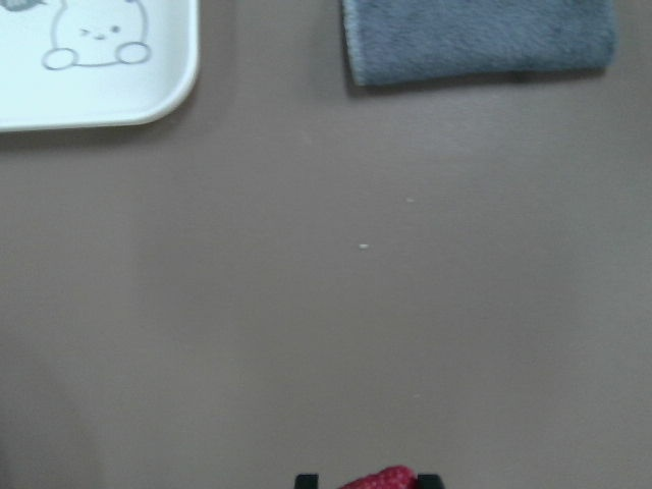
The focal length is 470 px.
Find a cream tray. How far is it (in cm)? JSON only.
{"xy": [93, 61], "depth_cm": 25.2}
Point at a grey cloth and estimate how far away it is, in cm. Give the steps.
Pixel: (479, 35)
Opposite edges: (345, 43), (615, 43)
Size in pixels = 615 - 345 = 270 px
Real size ≈ 12.3 cm
Depth = focal length · real size / size in pixels = 470 · 12.3 / 270 = 21.4 cm
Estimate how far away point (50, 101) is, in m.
0.252
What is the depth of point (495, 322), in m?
0.219
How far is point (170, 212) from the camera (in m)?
0.241
